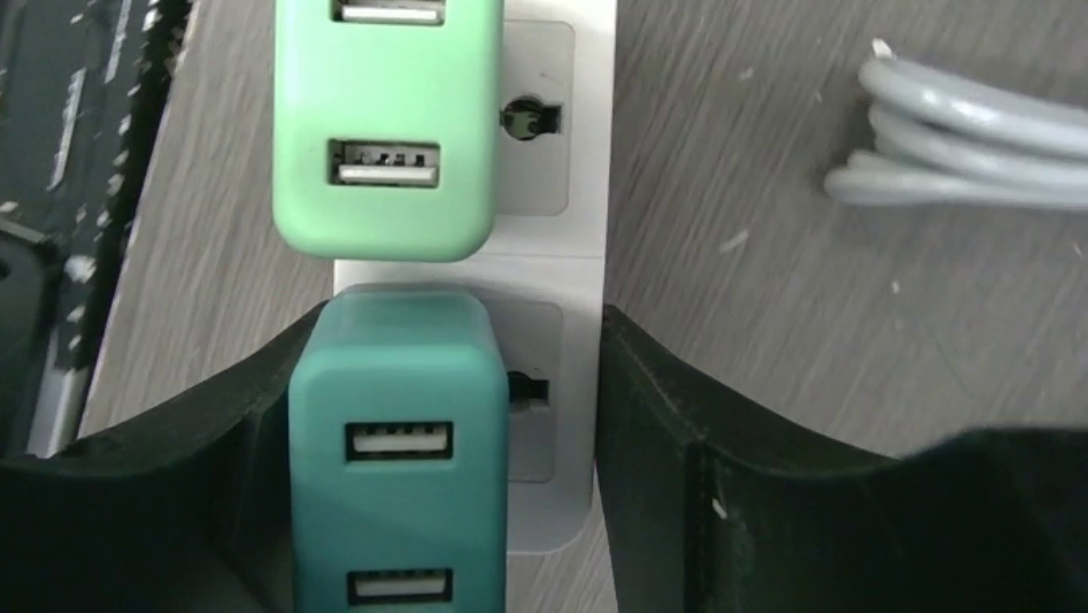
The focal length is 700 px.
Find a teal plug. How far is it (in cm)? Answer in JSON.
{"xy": [398, 404], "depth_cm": 7.9}
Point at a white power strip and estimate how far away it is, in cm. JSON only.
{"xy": [535, 270], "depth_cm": 12.3}
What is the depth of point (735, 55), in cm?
19.8
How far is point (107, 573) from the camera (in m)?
0.06
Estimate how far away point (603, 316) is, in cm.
13.1
